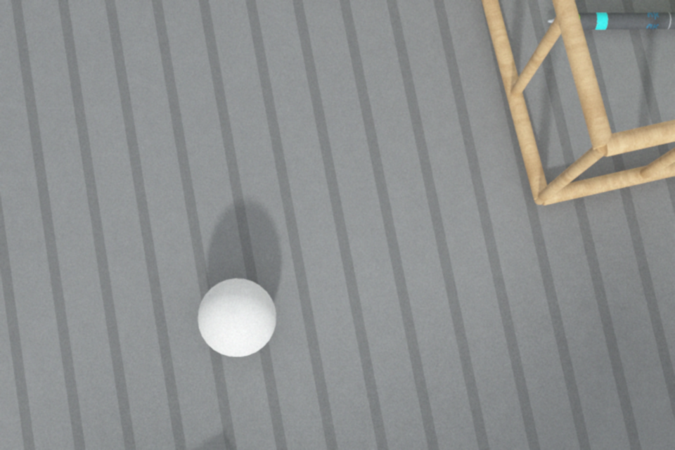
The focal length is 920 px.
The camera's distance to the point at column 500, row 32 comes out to 44.2 centimeters.
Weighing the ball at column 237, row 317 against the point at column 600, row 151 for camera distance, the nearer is the point at column 600, row 151.
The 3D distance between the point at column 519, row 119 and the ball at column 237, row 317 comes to 16.2 centimeters.
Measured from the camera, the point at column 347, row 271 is 43.4 centimeters away.
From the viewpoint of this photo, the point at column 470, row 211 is 43.8 centimeters away.
